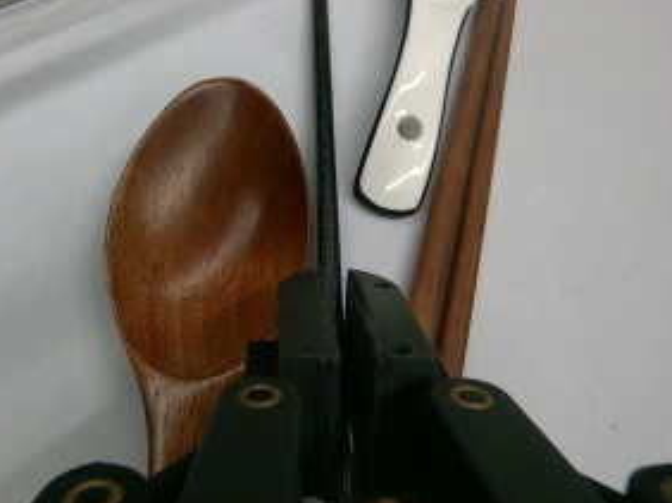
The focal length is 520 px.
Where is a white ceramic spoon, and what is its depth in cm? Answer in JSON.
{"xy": [408, 108], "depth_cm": 12.7}
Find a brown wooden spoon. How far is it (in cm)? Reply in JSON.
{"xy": [206, 227], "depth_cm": 10.9}
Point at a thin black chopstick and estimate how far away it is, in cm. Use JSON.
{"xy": [325, 151], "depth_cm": 12.7}
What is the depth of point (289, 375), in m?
0.075
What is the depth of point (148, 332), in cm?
10.0
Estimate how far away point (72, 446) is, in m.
0.099
